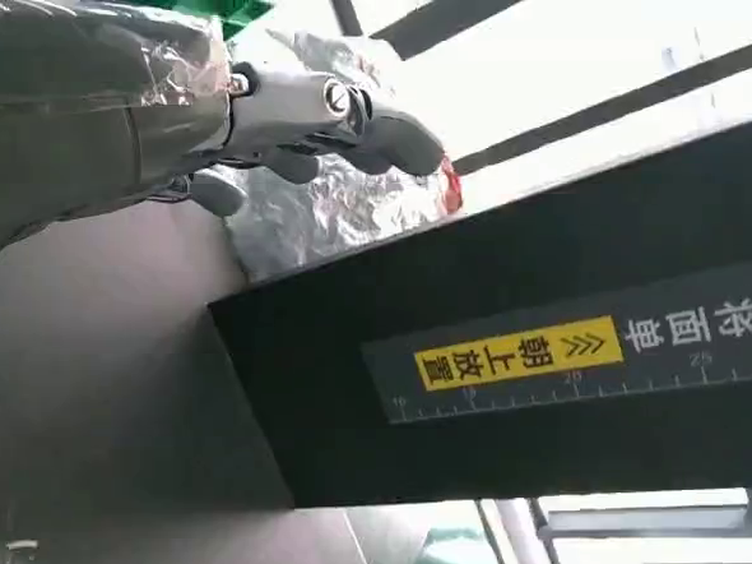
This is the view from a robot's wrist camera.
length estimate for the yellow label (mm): 85
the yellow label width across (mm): 19
